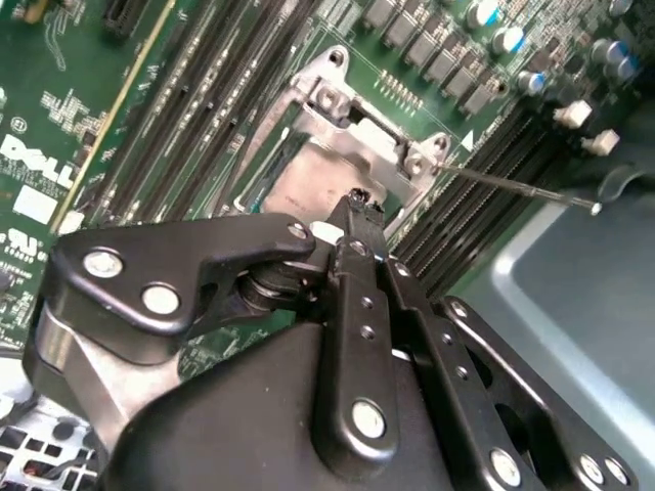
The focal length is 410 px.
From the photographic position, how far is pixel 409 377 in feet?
0.287

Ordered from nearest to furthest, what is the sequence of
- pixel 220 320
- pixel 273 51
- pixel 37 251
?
pixel 220 320 → pixel 273 51 → pixel 37 251

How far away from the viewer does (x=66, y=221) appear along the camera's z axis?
146 mm

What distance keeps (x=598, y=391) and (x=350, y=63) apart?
145mm

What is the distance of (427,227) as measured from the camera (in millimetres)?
184

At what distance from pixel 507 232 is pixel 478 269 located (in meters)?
0.023

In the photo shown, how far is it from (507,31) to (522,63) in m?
0.019

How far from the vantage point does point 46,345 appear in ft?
0.227

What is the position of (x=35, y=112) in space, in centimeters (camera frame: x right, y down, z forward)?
(-10.6, -4.8, 14.7)

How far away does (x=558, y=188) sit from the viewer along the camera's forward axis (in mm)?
190

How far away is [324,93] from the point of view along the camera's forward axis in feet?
0.495

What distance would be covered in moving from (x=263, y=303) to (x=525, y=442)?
0.238 ft

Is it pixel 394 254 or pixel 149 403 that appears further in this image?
pixel 394 254

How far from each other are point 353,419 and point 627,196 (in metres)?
0.166

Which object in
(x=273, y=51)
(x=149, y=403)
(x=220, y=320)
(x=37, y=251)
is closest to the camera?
(x=149, y=403)

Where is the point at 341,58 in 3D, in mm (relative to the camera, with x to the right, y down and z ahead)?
(6, -69, 152)

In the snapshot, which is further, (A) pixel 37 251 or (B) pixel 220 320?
(A) pixel 37 251

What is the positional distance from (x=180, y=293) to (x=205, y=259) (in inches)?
0.52

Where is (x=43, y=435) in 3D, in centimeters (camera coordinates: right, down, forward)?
(-15.9, 10.8, 22.5)

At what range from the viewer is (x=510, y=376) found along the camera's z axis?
102mm

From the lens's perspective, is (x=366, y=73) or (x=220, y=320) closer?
(x=220, y=320)

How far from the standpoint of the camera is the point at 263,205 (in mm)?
169

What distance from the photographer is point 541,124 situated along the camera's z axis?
0.540ft
